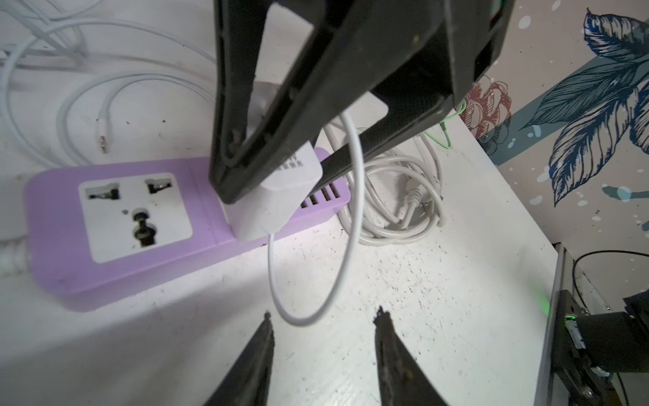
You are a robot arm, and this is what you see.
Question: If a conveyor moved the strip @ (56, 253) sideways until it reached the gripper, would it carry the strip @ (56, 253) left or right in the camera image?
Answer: Right

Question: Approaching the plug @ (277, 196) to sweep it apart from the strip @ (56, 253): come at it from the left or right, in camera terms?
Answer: Left

